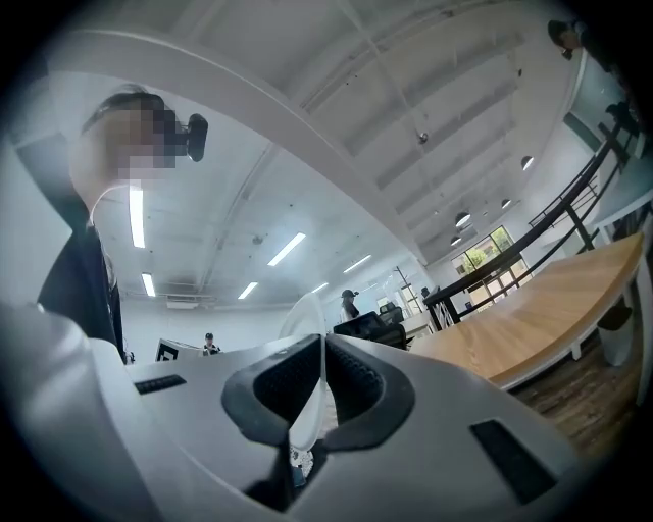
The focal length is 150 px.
The surface at x=222, y=199 is how far from the camera? Round it. Don't use digits.

two hundred thirty-one centimetres

How far is the surface at x=193, y=227 from where the picture was taken? Round it. Don't use digits.

two hundred fifty centimetres

Check whether the distance from the camera to the surface at x=295, y=151 is below 46 centimetres. Answer yes or no.

no

What's the z-distance of the surface at x=199, y=333 from the camera? Round it. Don't use digits.

four hundred seven centimetres

